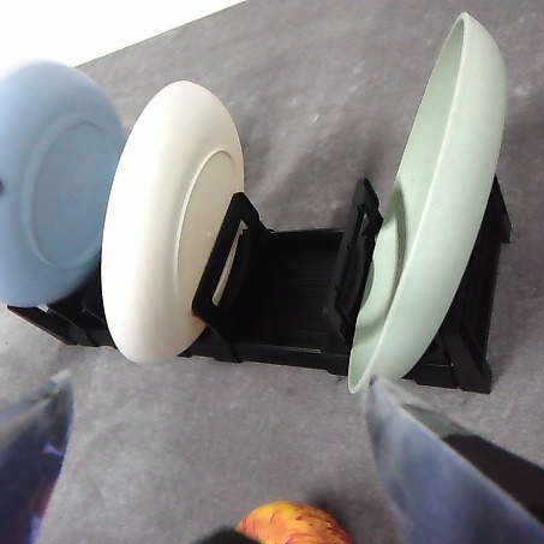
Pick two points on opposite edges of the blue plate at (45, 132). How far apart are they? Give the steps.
Actual size: about 17.3 cm
Edge pixels: (9, 302), (60, 65)
Size in the image = sqrt((60 - 9)^2 + (302 - 65)^2) = 242 px
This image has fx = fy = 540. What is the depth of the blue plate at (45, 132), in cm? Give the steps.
Distance = focal length * actual size / size in the image = 540 * 17.3 / 242 = 38.6 cm
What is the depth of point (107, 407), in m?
0.48
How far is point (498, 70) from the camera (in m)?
0.22
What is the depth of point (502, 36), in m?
0.45
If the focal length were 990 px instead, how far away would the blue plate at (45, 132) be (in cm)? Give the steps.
Distance = focal length * actual size / size in the image = 990 * 17.3 / 242 = 70.8 cm
